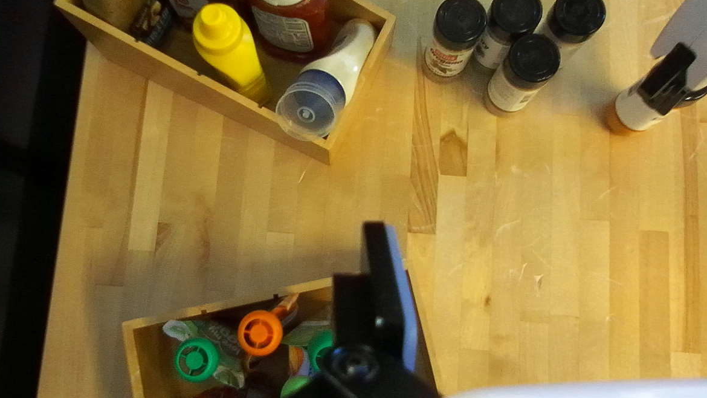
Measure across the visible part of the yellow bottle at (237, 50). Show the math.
True size: about 4.0 cm
Endpoints: (217, 69), (252, 38)
Size in pixels = sqrt((252 - 217)^2 + (69 - 38)^2) = 47 px
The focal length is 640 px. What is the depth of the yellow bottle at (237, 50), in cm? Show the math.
Depth = focal length * true size / size in pixels = 640 * 4.0 / 47 = 54.5 cm
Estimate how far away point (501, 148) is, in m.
0.64
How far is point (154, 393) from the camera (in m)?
0.54
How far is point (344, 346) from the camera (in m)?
0.11
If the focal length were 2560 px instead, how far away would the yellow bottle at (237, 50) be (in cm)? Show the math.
Depth = focal length * true size / size in pixels = 2560 * 4.0 / 47 = 217.9 cm
